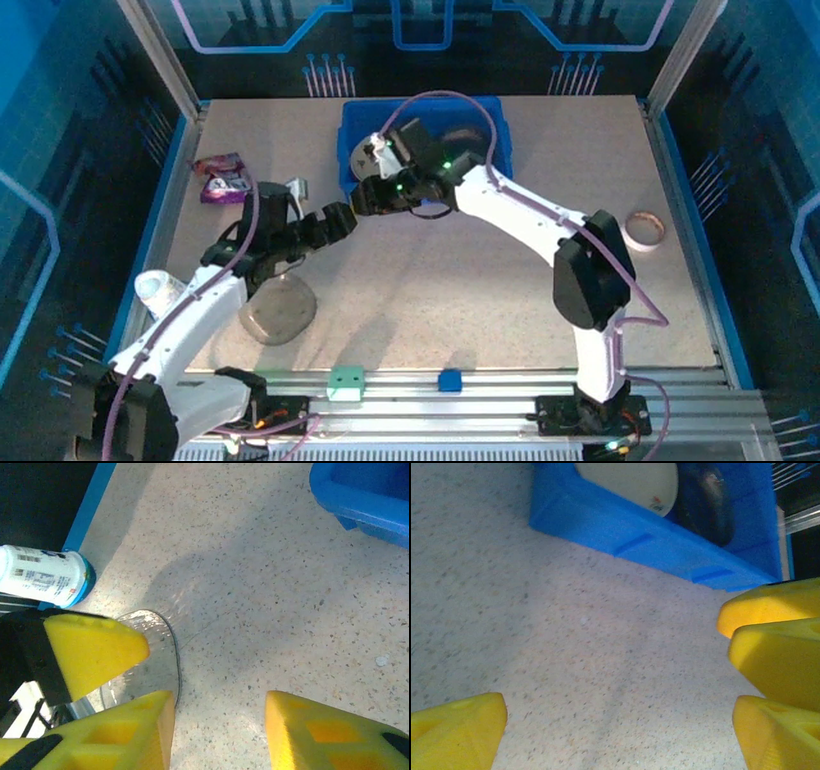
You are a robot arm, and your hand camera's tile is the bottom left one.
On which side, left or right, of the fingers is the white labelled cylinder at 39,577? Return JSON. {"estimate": "left"}
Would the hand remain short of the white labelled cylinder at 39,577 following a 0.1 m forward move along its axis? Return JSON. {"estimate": true}
